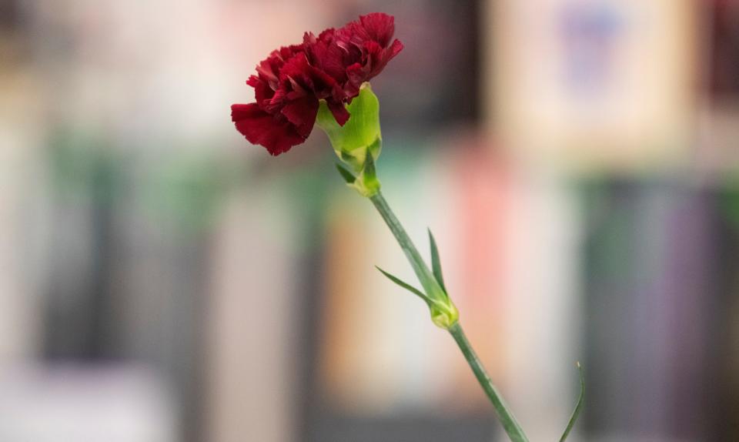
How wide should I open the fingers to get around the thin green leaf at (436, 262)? 0.3 cm
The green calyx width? 1.5 cm
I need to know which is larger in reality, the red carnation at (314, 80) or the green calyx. The red carnation
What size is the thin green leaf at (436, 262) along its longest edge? 2.1 cm
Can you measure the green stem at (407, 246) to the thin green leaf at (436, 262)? 4.3 cm
